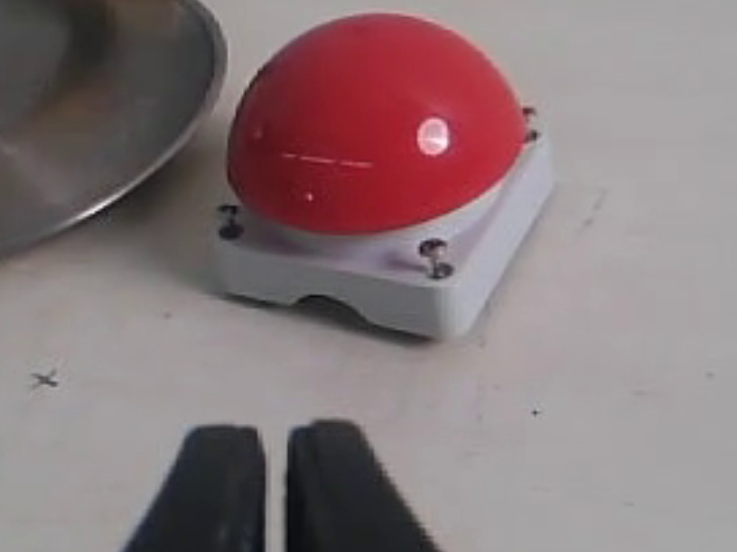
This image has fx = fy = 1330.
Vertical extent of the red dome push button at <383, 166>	7.3 cm
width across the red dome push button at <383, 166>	10.1 cm
